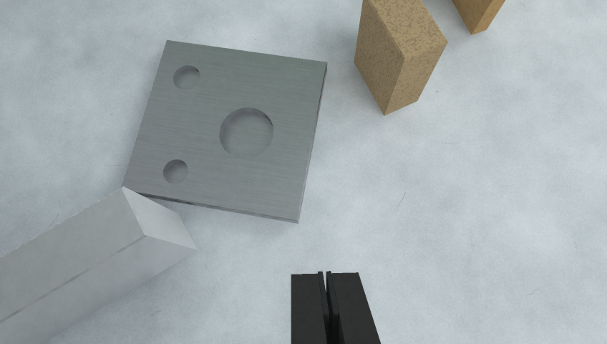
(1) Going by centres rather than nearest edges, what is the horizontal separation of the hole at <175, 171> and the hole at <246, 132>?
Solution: 0.05 m
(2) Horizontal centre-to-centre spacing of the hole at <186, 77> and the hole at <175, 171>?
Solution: 0.06 m
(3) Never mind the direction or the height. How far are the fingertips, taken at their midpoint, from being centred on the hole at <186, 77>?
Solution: 0.15 m
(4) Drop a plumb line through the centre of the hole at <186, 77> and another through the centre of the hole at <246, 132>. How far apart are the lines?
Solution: 0.05 m
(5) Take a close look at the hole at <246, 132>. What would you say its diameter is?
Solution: 0.03 m
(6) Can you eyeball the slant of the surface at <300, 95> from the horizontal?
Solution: 0 degrees
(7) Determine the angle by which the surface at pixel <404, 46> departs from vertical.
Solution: 90 degrees
